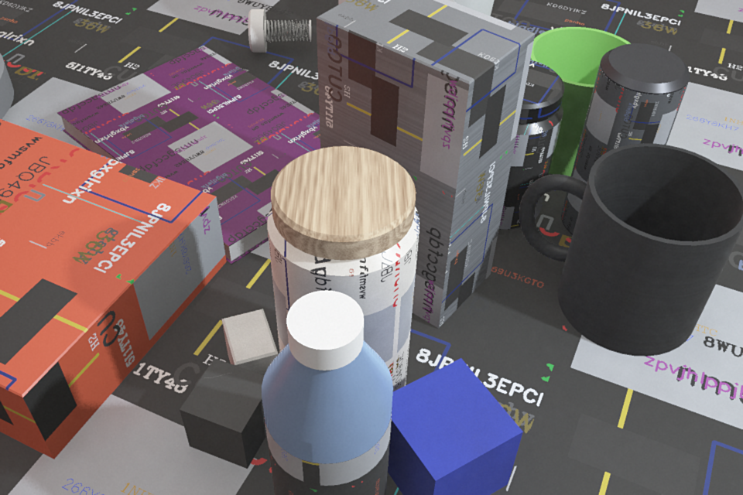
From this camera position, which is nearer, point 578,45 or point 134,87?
point 578,45

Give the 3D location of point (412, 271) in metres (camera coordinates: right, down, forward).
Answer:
(0.019, 0.012, 0.375)

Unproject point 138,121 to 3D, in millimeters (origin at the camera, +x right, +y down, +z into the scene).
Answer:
(-182, -99, 616)

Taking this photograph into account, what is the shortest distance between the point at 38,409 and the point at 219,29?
0.460 meters

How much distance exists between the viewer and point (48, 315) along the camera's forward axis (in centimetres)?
42.0

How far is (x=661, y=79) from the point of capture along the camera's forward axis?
461 millimetres

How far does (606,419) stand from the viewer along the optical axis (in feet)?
1.482

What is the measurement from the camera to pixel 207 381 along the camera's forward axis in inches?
16.58

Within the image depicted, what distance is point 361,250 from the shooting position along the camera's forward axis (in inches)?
13.37

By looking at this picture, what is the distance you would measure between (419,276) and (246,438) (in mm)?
142

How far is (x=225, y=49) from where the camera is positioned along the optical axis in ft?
2.388

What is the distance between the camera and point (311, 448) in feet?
1.057

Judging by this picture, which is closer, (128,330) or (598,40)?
(128,330)

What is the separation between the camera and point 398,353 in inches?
16.01

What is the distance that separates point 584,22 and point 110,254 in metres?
0.536

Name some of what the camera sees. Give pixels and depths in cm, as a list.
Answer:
- jar [348,242]: 33.5 cm
- cube [450,436]: 38.2 cm

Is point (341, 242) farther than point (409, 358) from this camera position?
No

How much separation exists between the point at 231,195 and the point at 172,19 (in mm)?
294
